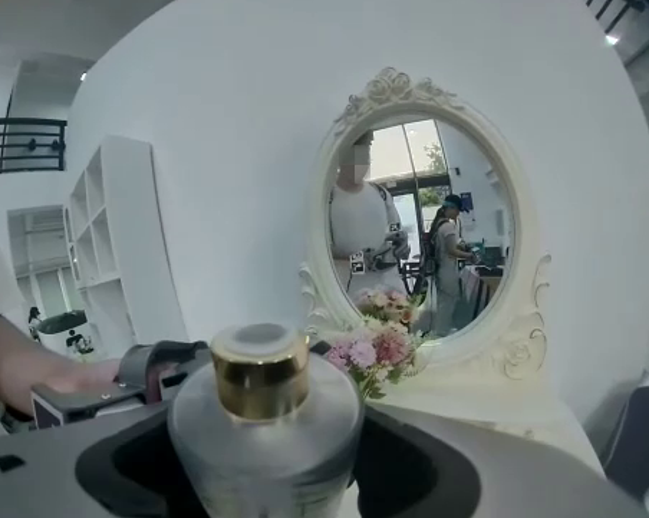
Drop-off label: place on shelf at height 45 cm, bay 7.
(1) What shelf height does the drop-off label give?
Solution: The label gives a shelf height of 45 cm.
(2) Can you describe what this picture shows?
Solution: A bottle with a gold-collared cap is close to the camera, with pink flowers and an ornate oval mirror behind it that reflects two people, and white shelves stand to the left.
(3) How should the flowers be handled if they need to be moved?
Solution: Gently, without crushing the petals.
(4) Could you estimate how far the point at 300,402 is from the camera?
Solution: Approx. 2.3 inches.
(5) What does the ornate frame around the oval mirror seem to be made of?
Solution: It looks like carved wood or molded resin painted white.
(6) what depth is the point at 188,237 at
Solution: Approx. 30.8 inches.
